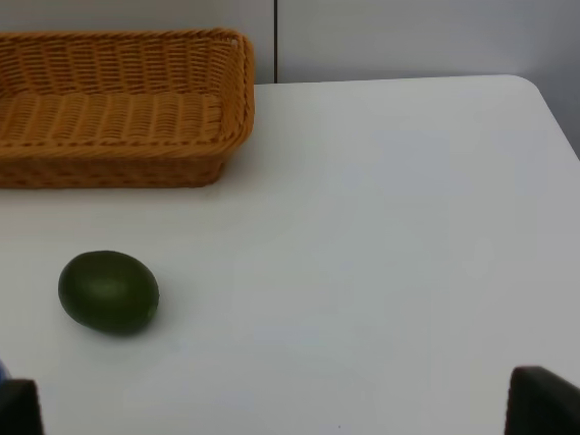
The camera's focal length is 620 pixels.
### What is the depth gap between the gripper fingertips and the green fruit at (107, 289), along the approach direction only? Measure in cm.
Roughly 29 cm.

### left or right to line up w/ the green fruit at (107, 289)?
Left.

